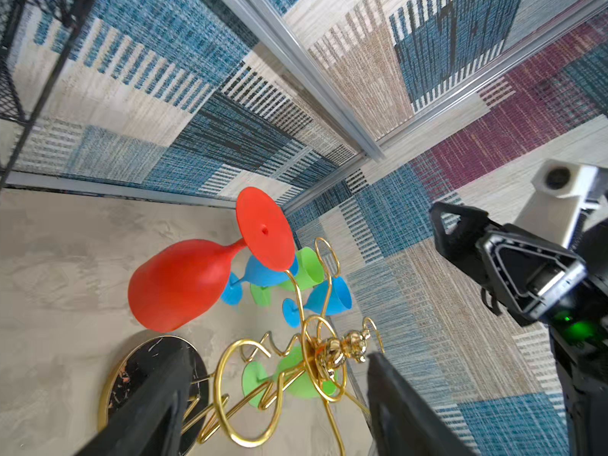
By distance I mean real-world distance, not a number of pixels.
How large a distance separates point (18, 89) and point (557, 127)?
1006 millimetres

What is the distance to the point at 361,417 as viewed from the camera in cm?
78.4

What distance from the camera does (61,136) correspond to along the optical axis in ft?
1.090

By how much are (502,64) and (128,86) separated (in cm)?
85.0

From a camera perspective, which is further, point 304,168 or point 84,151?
point 304,168

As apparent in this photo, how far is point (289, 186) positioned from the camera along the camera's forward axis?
84.9 cm

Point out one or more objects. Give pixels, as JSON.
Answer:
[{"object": "glass", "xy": [181, 288]}, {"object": "rack", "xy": [217, 391]}]

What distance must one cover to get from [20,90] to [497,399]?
108.3 cm

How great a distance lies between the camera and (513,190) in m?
0.694

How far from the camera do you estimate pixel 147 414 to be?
0.061 metres

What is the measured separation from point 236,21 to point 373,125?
49.3 cm

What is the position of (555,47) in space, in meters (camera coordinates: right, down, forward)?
(0.591, -0.402, 0.663)

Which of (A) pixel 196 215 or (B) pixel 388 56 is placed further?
(A) pixel 196 215

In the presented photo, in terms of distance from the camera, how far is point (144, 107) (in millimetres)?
360

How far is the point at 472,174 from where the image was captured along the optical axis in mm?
734

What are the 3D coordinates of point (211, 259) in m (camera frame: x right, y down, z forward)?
(-0.094, 0.030, 0.250)

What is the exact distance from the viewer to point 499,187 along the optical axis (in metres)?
0.706

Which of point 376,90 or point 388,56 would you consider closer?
point 388,56
